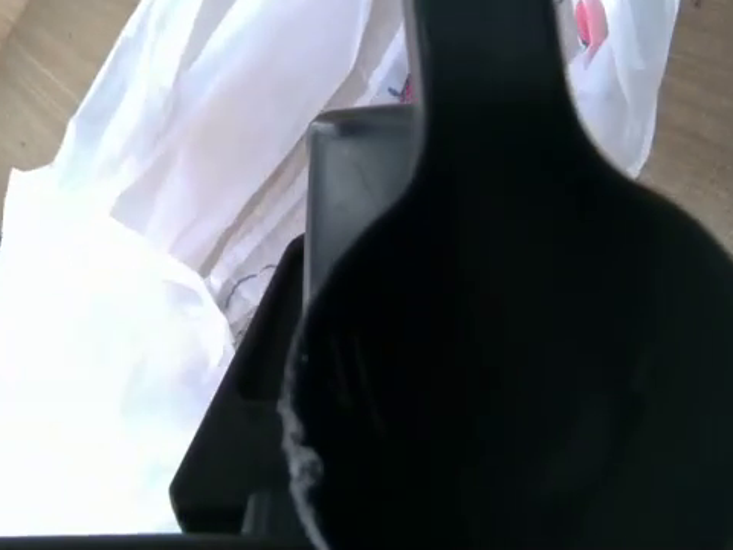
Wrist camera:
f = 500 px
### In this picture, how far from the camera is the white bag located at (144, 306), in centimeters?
20.1 centimeters or so.

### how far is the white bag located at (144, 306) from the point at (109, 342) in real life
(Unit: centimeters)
It comes to 2.0 centimeters.

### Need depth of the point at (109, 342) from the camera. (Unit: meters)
Approximately 0.197 meters.

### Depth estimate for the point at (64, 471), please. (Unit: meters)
0.186 meters or so.

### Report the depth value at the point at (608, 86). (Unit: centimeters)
18.5 centimeters or so.

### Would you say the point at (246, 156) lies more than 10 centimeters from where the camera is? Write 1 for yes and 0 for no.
1

